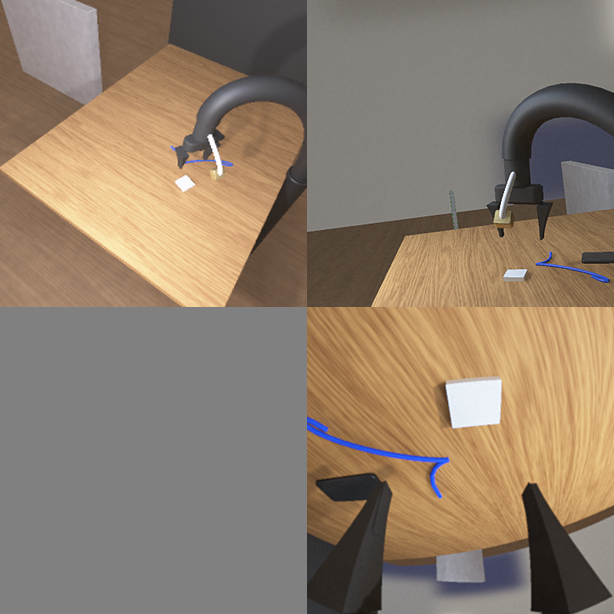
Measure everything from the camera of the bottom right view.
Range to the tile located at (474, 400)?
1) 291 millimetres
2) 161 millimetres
2
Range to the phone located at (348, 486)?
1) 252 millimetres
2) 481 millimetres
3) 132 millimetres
1
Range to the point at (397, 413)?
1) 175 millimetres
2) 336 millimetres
1
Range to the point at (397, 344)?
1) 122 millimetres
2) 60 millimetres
1
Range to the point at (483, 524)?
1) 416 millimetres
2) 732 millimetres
1
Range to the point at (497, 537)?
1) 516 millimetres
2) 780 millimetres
1
